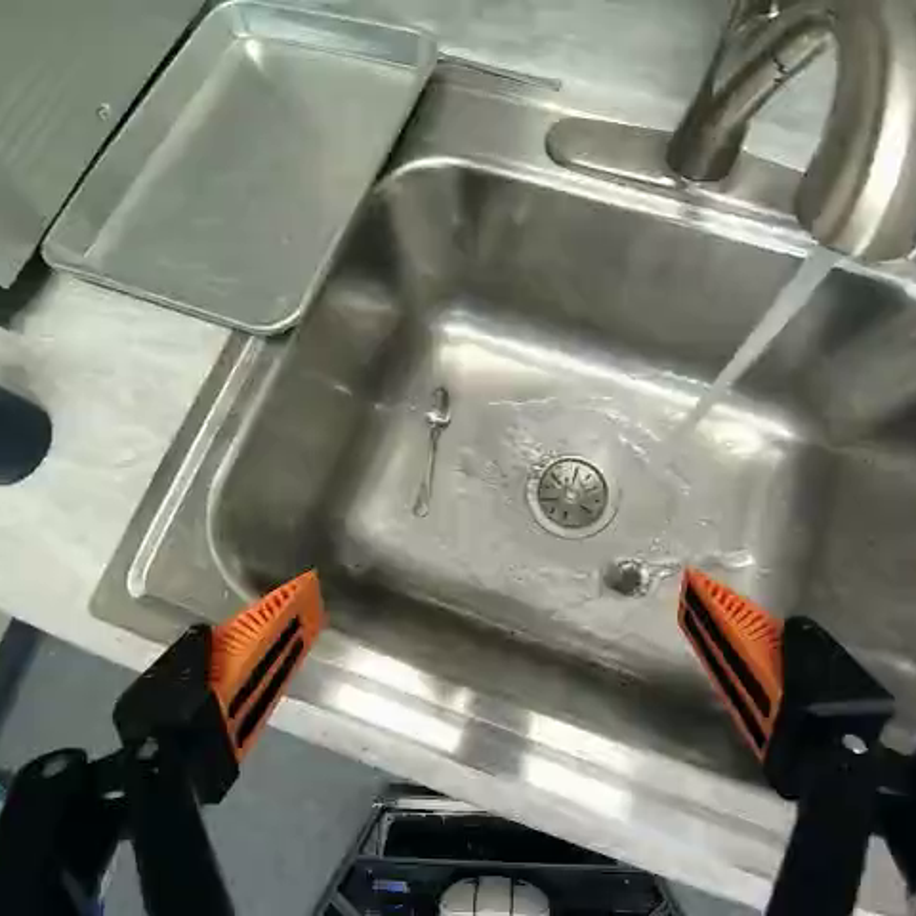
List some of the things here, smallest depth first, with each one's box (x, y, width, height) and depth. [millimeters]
1. metal baking tray: [42, 0, 395, 334]; 396 mm
2. metal spoon: [412, 387, 40, 130]; 551 mm

